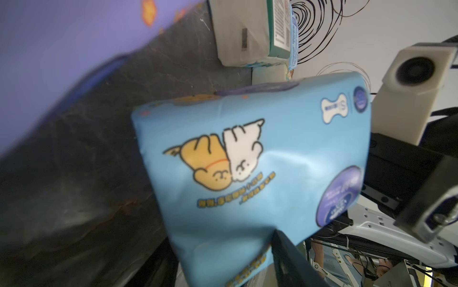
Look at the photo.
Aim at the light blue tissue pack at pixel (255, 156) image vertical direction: up
